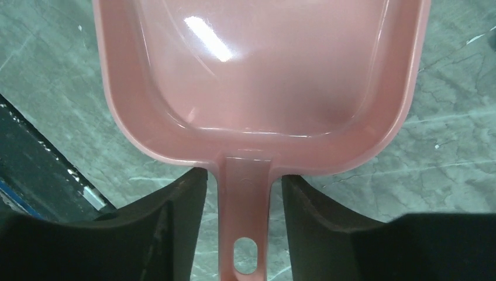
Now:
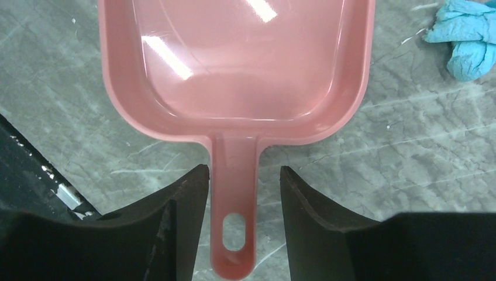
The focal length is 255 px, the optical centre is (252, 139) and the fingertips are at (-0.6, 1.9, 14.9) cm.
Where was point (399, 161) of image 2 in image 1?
[448, 186]
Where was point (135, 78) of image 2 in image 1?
[141, 88]
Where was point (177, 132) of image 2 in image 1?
[181, 153]
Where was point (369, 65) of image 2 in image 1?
[417, 74]
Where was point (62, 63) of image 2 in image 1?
[74, 72]
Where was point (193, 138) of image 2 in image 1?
[197, 163]
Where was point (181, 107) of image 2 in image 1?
[191, 119]
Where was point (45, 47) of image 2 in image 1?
[57, 56]
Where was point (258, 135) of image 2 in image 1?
[272, 160]
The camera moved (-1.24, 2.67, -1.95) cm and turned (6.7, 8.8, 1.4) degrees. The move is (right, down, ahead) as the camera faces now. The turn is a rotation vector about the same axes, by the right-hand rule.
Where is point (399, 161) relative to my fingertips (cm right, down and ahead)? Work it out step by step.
Same point in image 1: (448, 186)
Lens distortion: small
Without the rotation = (448, 186) rotated by (-6.7, -8.8, -1.4) degrees = (397, 207)
Shift in y = 207 - 161 = 46 px
Pixels from centre = 207 - 139 = 68 px
Depth = (focal length * move down - pixels from centre * move ahead) / shift = (255 * 2.67 - 68 * (-1.95)) / 46 = (680.85 - (-132.6)) / 46 = 813.45 / 46 = 17.7 cm
Right of the camera = (x - centre x) * depth / focal length = (399 - 252) * 17.7 / 255 = 10.2 cm
Down from the camera = (y - centre y) * depth / focal length = (161 - 139) * 17.7 / 255 = 1.5 cm
From the fingertips = (right, down, depth) - fingertips = (10.2, 1.5, 17.7) - (-0.6, 1.9, 14.9) = (10.8, -0.4, 2.8) cm
Would the fingertips close on that exact spot? no
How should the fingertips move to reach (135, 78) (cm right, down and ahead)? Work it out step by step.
Same point in image 1: (141, 88)
Lens distortion: small
Without the rotation = (141, 88) rotated by (-6.7, -8.8, -1.4) degrees = (92, 119)
Shift in x = 92 - 135 = -43 px
Pixels from centre = 92 - 252 = -160 px
Depth = (focal length * move right - pixels from centre * move ahead) / shift = (255 * (-1.24) - (-160) * (-1.95)) / (-43) = (-316.2 - 312) / (-43) = -628.2 / (-43) = 14.6 cm
Right of the camera = (x - centre x) * depth / focal length = (135 - 252) * 14.6 / 255 = -6.7 cm
Down from the camera = (y - centre y) * depth / focal length = (78 - 139) * 14.6 / 255 = -3.5 cm
From the fingertips = (right, down, depth) - fingertips = (-6.7, -3.5, 14.6) - (-0.6, 1.9, 14.9) = (-6.1, -5.4, -0.3) cm
Would the fingertips close on that exact spot? no
